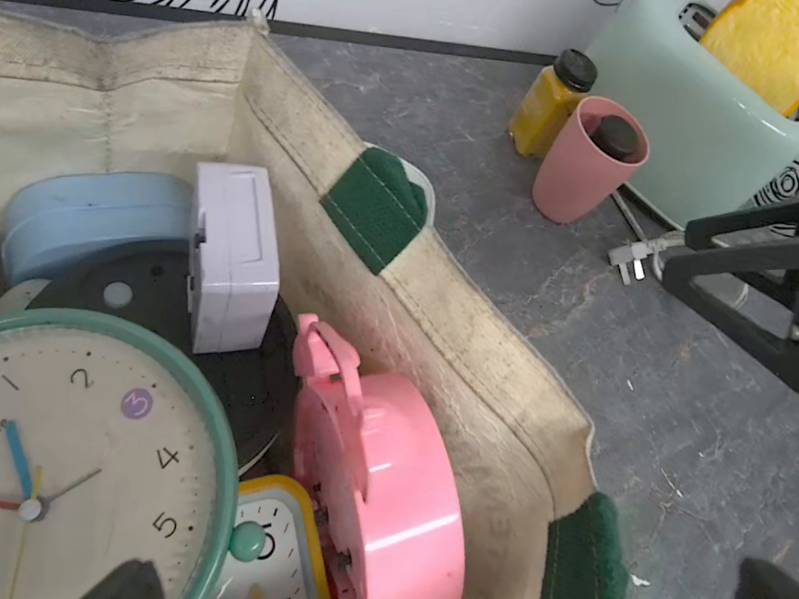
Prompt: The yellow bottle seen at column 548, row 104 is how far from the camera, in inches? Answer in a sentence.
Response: From where the picture was taken, the yellow bottle seen at column 548, row 104 is about 23.9 inches away.

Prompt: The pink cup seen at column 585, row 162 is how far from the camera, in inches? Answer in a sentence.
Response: From where the picture was taken, the pink cup seen at column 585, row 162 is about 21.8 inches away.

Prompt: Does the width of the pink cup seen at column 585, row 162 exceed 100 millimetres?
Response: no

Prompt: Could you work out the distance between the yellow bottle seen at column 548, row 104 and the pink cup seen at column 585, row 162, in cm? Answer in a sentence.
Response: The estimated distance from the pink cup seen at column 585, row 162 to the yellow bottle seen at column 548, row 104 is 8.4 centimetres.

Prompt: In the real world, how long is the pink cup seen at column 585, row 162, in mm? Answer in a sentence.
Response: The actual length of the pink cup seen at column 585, row 162 is close to 121 millimetres.

